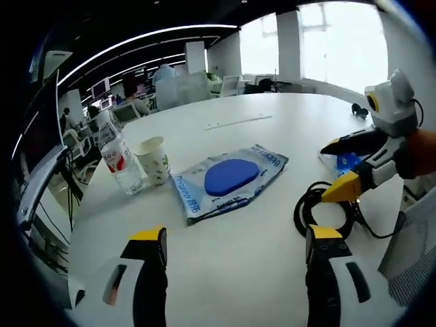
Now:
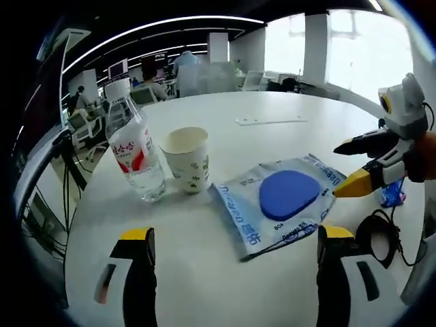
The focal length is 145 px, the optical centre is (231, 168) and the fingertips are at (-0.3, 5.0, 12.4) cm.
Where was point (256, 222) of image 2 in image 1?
[199, 197]
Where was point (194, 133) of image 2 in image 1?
[157, 141]
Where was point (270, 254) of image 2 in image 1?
[209, 220]
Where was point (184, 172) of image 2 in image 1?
[149, 168]
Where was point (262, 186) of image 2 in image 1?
[207, 172]
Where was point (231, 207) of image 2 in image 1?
[182, 189]
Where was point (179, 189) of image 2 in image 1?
[151, 183]
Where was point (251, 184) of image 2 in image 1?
[200, 173]
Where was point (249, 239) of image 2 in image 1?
[192, 209]
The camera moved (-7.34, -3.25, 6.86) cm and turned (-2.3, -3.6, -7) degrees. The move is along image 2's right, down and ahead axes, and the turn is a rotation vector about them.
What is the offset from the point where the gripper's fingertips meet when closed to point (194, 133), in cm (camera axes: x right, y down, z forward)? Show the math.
Match in image 1: (157, 141)
Lens distortion: too large to triangulate
Estimated depth: about 20.3 cm
Right of the camera: about -5.5 cm
Down from the camera: about -5.0 cm
From the fingertips = (right, down, depth) - fingertips = (-5.5, -5.0, 20.3) - (-0.3, 5.0, 12.4) = (-5.2, -10.0, 7.9) cm
Is that point where the fingertips would close? no
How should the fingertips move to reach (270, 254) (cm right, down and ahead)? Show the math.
Match in image 1: (209, 220)
Lens distortion: too large to triangulate
Estimated depth: about 14.0 cm
Right of the camera: about 4.4 cm
Down from the camera: about 9.8 cm
From the fingertips = (right, down, depth) - fingertips = (4.4, 9.8, 14.0) - (-0.3, 5.0, 12.4) = (4.7, 4.8, 1.6) cm
Is that point where the fingertips would close? no
